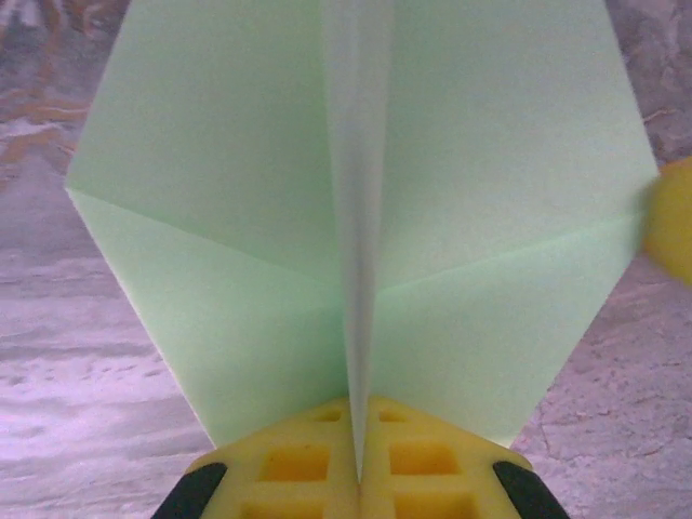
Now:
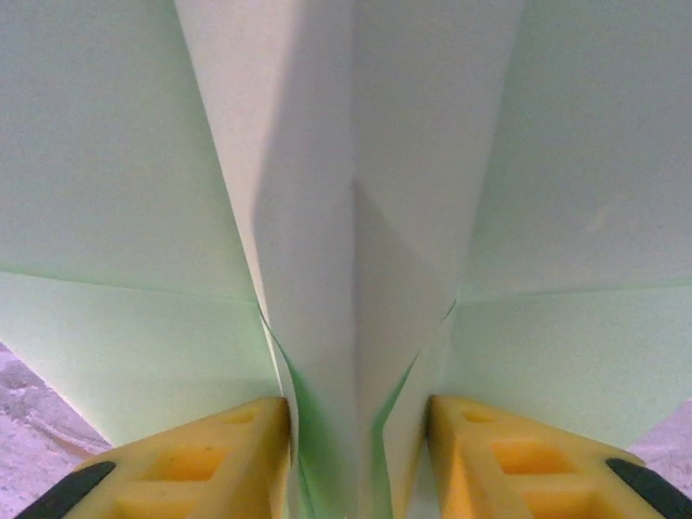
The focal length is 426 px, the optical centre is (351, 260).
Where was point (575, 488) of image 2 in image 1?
on the gripper
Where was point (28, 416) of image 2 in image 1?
out of view
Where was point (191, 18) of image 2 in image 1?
out of view
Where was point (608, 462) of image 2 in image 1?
on the gripper
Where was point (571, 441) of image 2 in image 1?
on the gripper
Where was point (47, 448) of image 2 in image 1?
out of view
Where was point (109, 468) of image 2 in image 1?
on the gripper
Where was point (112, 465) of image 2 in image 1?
on the gripper
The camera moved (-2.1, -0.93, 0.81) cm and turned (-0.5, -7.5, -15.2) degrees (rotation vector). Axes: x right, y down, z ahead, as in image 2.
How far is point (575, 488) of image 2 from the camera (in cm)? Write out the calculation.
Match in image 1: it moves with the camera, so can't triangulate
Estimated depth ≈ 5.7 cm
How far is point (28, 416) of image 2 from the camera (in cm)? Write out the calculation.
Match in image 1: out of view, so can't triangulate
Estimated depth ≈ 9.7 cm
